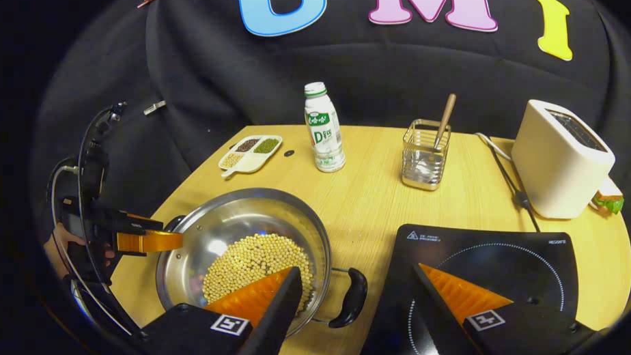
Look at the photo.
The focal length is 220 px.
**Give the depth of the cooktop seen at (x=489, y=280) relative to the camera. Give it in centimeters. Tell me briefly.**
The camera sees the cooktop seen at (x=489, y=280) at a depth of 16.6 centimeters.

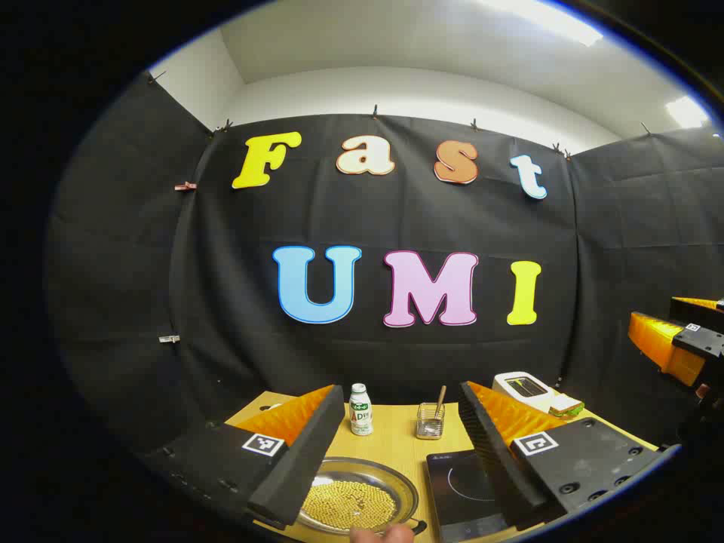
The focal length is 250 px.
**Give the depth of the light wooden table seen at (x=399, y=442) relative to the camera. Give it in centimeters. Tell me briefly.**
The camera sees the light wooden table seen at (x=399, y=442) at a depth of 51.0 centimeters.

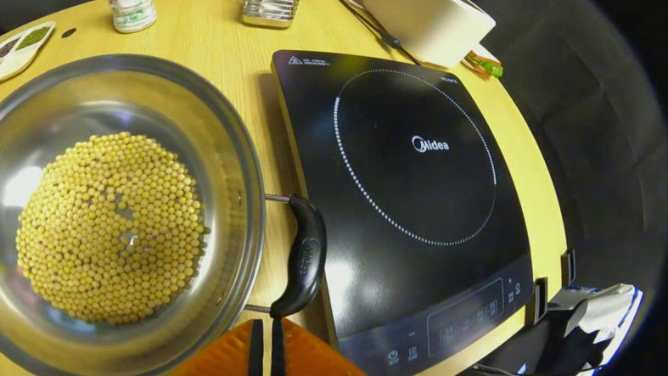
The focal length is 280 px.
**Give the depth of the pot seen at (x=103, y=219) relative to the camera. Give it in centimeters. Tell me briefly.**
The camera sees the pot seen at (x=103, y=219) at a depth of 15.3 centimeters.

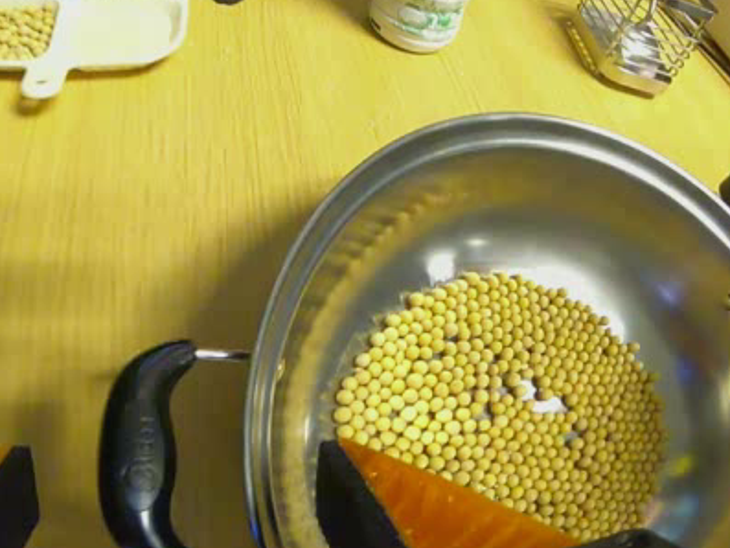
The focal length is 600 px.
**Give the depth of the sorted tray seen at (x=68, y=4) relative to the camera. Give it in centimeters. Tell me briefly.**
The camera sees the sorted tray seen at (x=68, y=4) at a depth of 29.5 centimeters.

